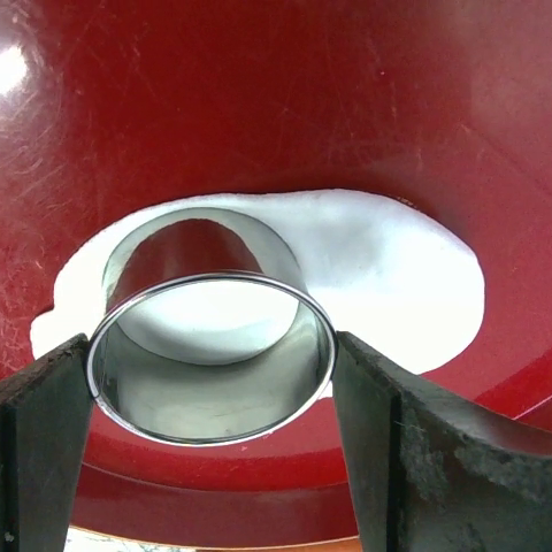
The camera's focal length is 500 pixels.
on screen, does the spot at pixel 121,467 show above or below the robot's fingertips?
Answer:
The spot at pixel 121,467 appears below the robot's fingertips in the picture.
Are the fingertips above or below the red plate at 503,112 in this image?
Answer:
In the image, the fingertips are below the red plate at 503,112.
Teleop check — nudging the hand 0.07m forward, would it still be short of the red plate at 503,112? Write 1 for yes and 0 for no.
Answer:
0
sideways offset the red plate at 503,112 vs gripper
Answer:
Roughly 0.082m right for the red plate at 503,112.
